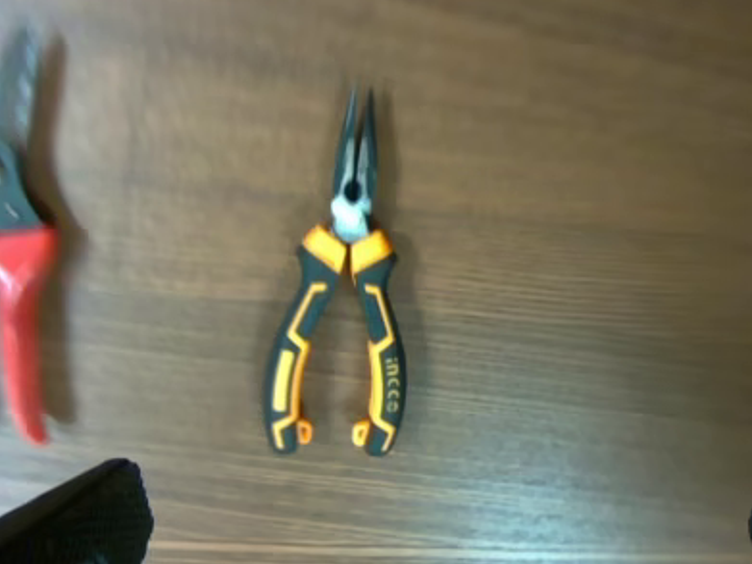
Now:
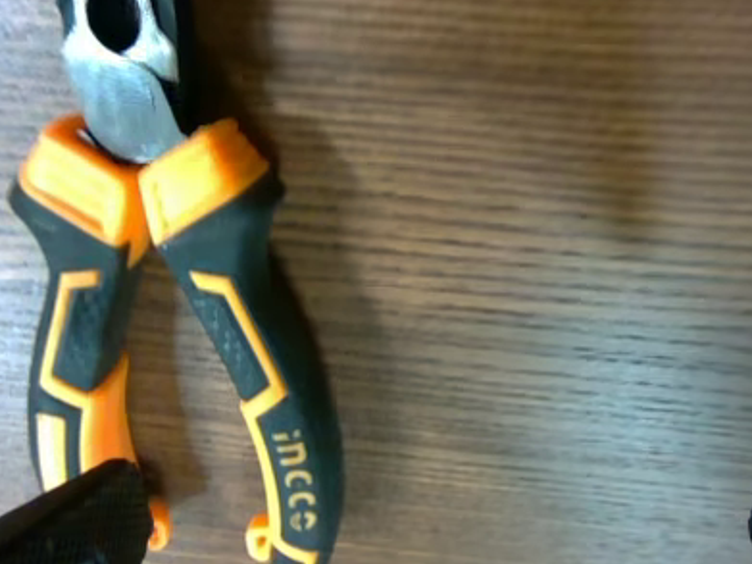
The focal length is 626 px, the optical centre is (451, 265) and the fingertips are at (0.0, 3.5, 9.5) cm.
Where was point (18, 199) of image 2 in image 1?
[301, 251]
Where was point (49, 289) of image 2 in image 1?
[303, 290]
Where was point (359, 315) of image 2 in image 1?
[416, 319]
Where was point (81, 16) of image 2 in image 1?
[341, 192]
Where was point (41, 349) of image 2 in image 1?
[291, 319]
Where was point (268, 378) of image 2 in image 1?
[387, 332]
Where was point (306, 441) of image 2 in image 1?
[399, 364]
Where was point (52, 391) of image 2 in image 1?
[292, 338]
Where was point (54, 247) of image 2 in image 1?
[311, 272]
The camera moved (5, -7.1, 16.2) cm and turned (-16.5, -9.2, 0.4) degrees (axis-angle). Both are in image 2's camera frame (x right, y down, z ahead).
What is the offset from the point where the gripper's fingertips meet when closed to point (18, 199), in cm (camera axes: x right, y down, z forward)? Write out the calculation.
Match in image 1: (301, 251)
Lens distortion: small
Without the rotation = (301, 251) rotated by (16.5, 9.2, -0.4) degrees = (399, 67)
Shift in x = 399 - 18 = 381 px
Pixels from centre = 399 - 451 = -52 px
Depth = (focal length · move right - pixels from centre · move ahead) / shift = (626 · 5 - (-52) · 16.2) / 381 = (3130 - (-842.4)) / 381 = 3972.4 / 381 = 10.4 cm
Right of the camera = (x - centre x) · depth / focal length = (18 - 451) · 10.4 / 626 = -7.2 cm
Down from the camera = (y - centre y) · depth / focal length = (199 - 265) · 10.4 / 626 = -1.1 cm
From the fingertips = (right, down, depth) - fingertips = (-7.2, -1.1, 10.4) - (0.0, 3.5, 9.5) = (-7.2, -4.6, 0.9) cm
Between the fingers? no
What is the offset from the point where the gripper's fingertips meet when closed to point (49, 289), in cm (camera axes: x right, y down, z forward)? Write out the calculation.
Match in image 1: (303, 290)
Lens distortion: small
Without the rotation = (303, 290) rotated by (16.5, 9.2, -0.4) degrees = (403, 108)
Shift in x = 403 - 49 = 354 px
Pixels from centre = 403 - 451 = -48 px
Depth = (focal length · move right - pixels from centre · move ahead) / shift = (626 · 5 - (-48) · 16.2) / 354 = (3130 - (-777.6)) / 354 = 3907.6 / 354 = 11.0 cm
Right of the camera = (x - centre x) · depth / focal length = (49 - 451) · 11.0 / 626 = -7.1 cm
Down from the camera = (y - centre y) · depth / focal length = (289 - 265) · 11.0 / 626 = 0.4 cm
From the fingertips = (right, down, depth) - fingertips = (-7.1, 0.4, 11.0) - (0.0, 3.5, 9.5) = (-7.1, -3.1, 1.5) cm
Between the fingers? no
